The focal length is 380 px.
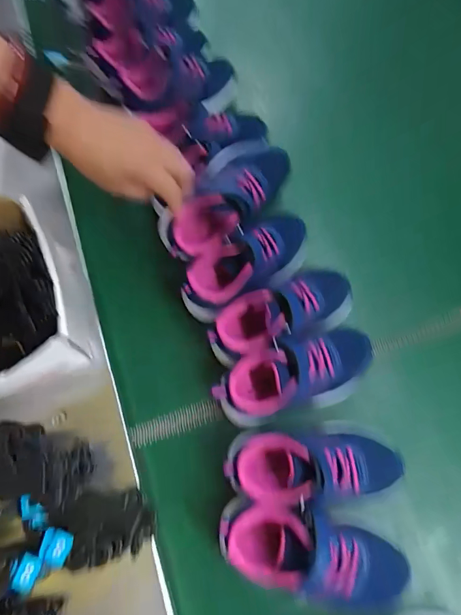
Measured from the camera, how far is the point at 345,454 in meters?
0.36

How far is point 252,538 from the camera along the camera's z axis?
0.34 metres

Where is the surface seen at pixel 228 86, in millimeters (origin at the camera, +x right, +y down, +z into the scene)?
(-2, -324, 560)

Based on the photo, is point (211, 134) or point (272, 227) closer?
point (272, 227)

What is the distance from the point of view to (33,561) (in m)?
0.33

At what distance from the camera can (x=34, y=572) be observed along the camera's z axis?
13.19 inches

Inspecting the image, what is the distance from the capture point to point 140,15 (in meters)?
0.56

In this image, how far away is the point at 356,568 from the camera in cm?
32.9

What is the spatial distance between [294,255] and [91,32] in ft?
1.60

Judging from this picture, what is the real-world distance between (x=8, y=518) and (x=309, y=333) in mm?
375

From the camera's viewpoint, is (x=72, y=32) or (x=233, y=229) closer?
(x=233, y=229)

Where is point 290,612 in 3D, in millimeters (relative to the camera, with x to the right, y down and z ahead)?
(59, 296, 371)

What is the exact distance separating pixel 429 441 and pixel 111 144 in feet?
1.58

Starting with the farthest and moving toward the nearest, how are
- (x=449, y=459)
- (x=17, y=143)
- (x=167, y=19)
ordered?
(x=167, y=19) → (x=449, y=459) → (x=17, y=143)

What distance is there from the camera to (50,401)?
44.2cm

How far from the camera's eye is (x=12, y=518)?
40.5 cm

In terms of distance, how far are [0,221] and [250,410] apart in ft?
1.06

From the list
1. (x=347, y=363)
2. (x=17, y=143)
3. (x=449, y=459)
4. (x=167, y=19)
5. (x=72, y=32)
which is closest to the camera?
(x=17, y=143)

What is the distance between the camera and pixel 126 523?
0.36 m

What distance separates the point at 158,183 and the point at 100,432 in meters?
0.29

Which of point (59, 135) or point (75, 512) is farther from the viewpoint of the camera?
point (75, 512)

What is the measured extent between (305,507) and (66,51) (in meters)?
0.63

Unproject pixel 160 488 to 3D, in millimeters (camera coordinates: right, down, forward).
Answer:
(-75, 194, 411)
